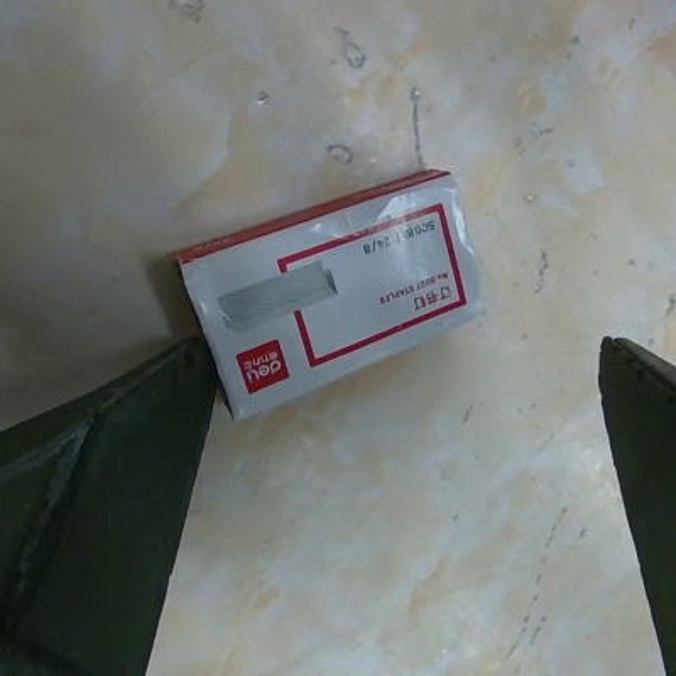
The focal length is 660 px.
tool tip to the box located at column 316, row 294 along axis: 0.013 meters
end effector lateral offset to the box located at column 316, row 294: left: 0.021 meters
